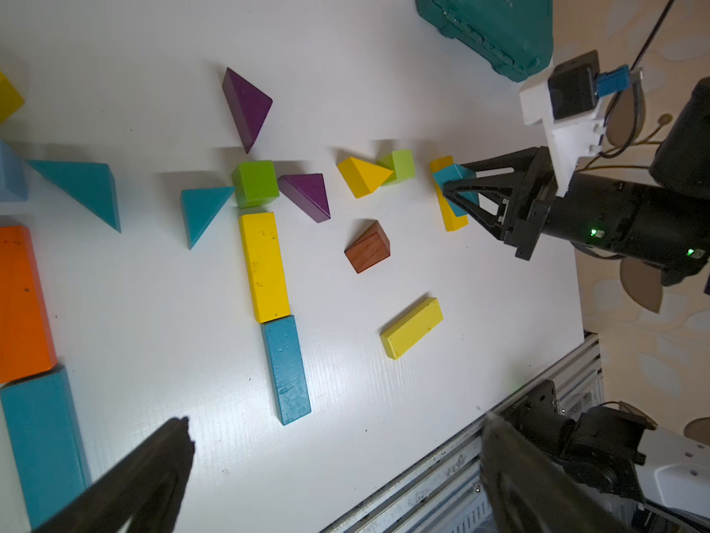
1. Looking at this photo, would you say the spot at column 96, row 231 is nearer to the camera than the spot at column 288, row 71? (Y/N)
Y
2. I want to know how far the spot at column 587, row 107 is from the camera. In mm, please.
roughly 226 mm
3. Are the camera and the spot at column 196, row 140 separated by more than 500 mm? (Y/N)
N
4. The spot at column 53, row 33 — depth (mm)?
roughly 193 mm
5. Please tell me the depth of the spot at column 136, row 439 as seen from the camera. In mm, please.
roughly 215 mm
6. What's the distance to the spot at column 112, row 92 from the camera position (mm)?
roughly 211 mm
